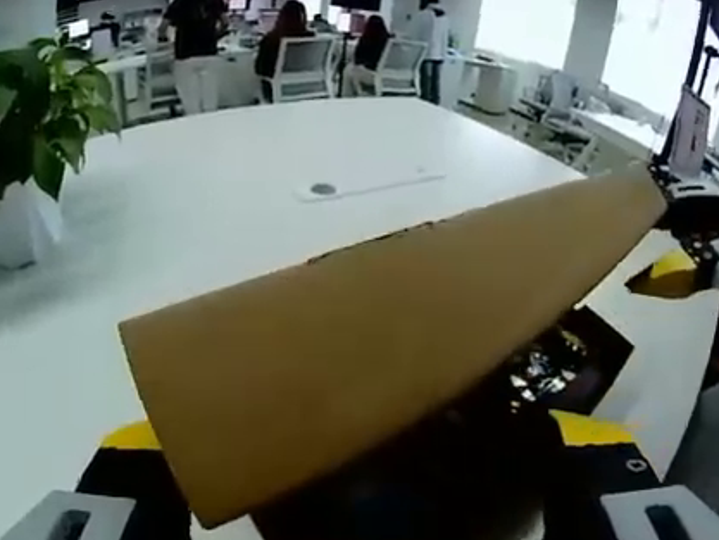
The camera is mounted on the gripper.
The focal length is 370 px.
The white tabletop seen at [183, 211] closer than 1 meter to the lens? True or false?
true
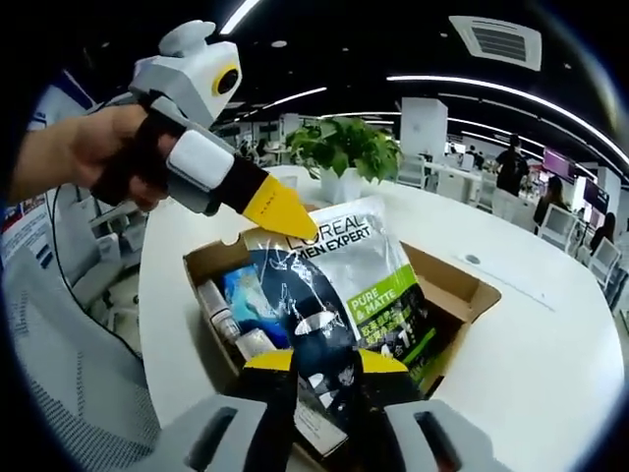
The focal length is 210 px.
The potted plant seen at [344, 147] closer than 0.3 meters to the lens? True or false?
false
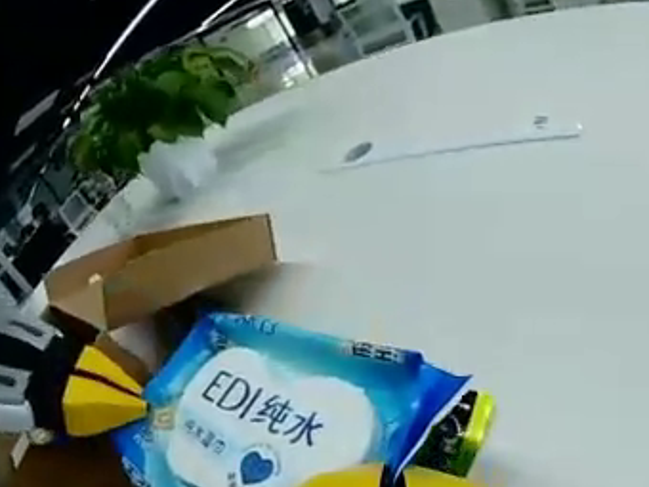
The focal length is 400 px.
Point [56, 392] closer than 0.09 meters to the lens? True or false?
false
